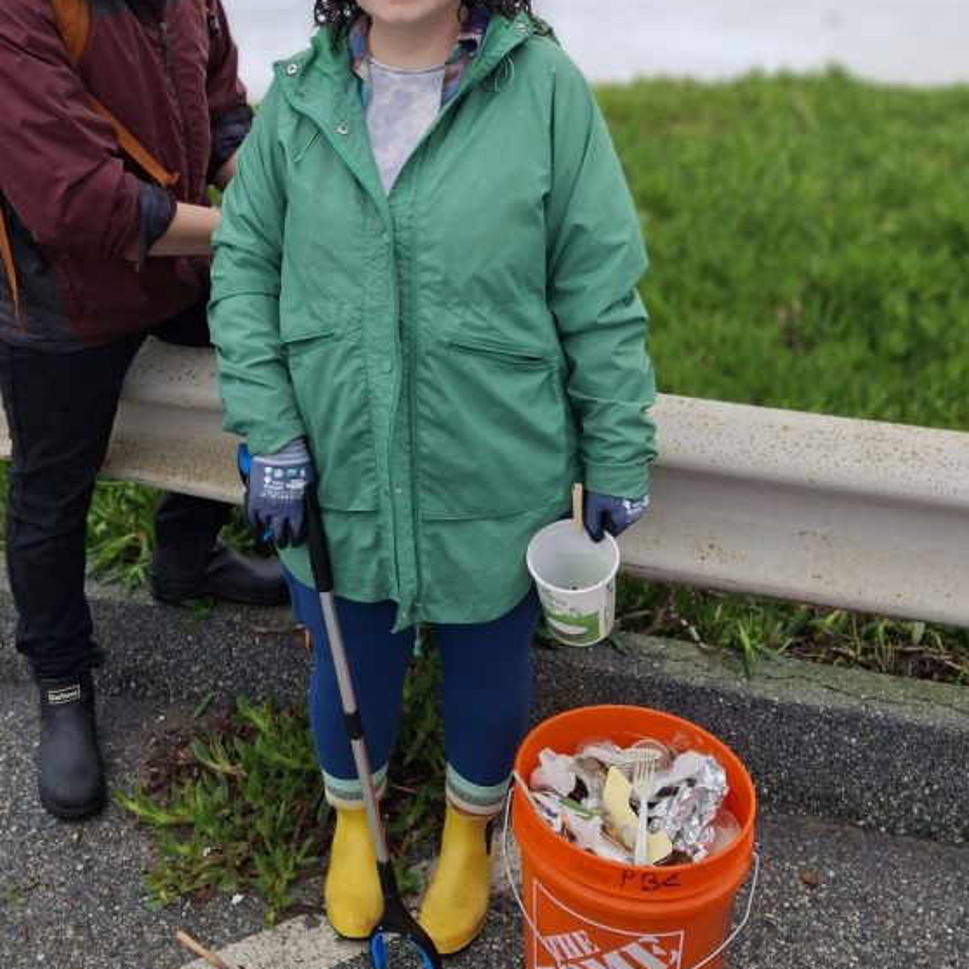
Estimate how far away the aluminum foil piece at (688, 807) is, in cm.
228.5
